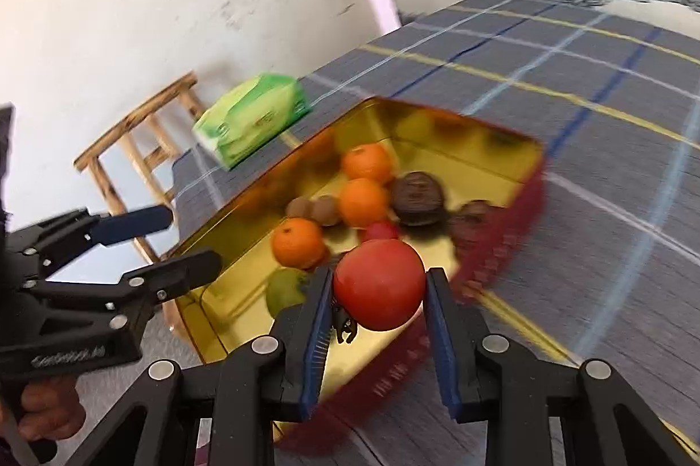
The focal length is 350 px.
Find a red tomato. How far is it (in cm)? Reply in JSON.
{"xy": [378, 280], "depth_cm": 10.4}
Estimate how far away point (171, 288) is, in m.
0.137
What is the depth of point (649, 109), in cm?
26.4
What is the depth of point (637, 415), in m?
0.045
